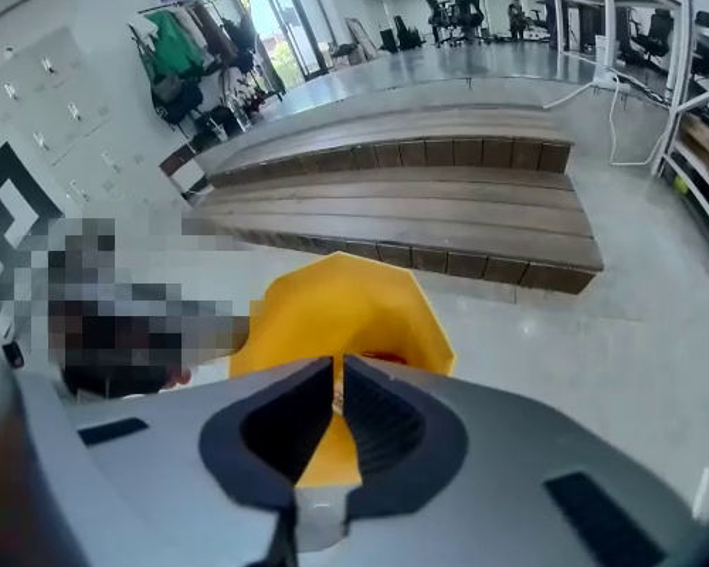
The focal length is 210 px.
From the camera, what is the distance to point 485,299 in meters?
0.468

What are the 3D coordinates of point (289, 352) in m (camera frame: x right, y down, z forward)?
(-0.100, 0.111, 0.328)

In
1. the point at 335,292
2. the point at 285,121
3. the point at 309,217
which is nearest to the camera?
the point at 335,292

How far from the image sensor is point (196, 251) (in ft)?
3.344

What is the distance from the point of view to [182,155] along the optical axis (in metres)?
1.500

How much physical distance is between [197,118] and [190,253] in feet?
5.583

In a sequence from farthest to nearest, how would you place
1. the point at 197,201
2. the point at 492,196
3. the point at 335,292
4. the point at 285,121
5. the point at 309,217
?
the point at 197,201, the point at 285,121, the point at 309,217, the point at 492,196, the point at 335,292

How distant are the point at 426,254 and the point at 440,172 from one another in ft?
1.025

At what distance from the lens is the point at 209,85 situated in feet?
4.517

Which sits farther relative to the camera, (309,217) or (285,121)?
(285,121)

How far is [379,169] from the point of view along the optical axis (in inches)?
27.55

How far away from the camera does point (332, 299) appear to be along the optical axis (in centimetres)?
31.7

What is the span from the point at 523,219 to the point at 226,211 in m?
1.186

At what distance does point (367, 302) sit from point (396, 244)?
0.781 feet

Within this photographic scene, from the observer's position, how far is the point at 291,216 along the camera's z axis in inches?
27.78

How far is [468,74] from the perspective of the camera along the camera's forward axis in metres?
0.582

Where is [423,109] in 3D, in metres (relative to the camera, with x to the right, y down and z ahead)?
(0.302, -0.705, 0.696)

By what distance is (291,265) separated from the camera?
72.1 centimetres

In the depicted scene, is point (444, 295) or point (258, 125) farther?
point (258, 125)

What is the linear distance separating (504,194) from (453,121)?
33.3cm

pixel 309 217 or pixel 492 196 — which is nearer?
pixel 492 196

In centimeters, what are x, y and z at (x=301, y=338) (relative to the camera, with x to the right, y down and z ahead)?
(-8.4, 8.9, 33.8)

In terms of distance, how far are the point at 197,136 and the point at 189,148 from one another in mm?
156
